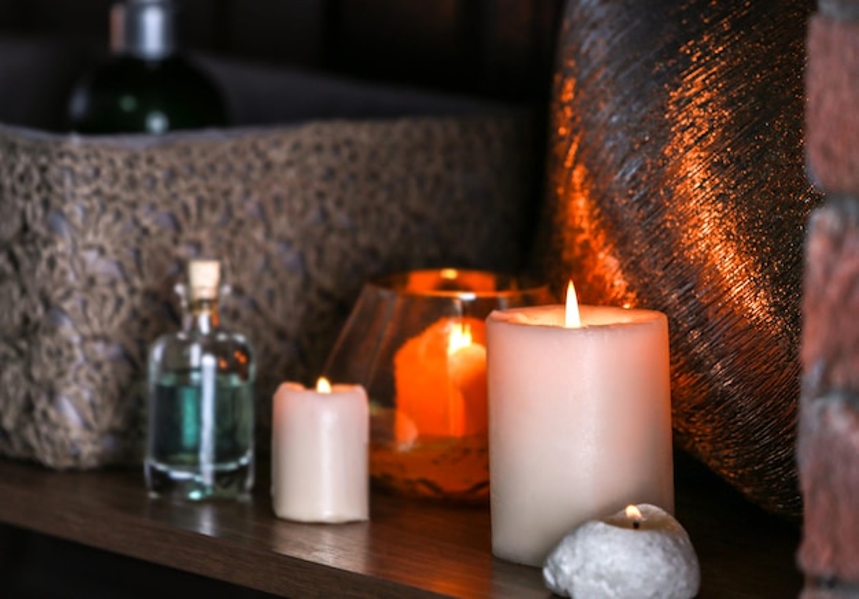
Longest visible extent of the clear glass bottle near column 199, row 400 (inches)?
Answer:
approximately 4.4 in
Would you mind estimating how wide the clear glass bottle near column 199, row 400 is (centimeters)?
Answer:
approximately 4.7 cm
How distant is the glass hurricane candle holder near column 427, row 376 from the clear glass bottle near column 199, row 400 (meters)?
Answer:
approximately 0.108 m
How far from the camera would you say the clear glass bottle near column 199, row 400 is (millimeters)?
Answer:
approximately 984 mm
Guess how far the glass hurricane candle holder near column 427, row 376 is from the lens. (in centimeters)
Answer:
approximately 96.3 cm
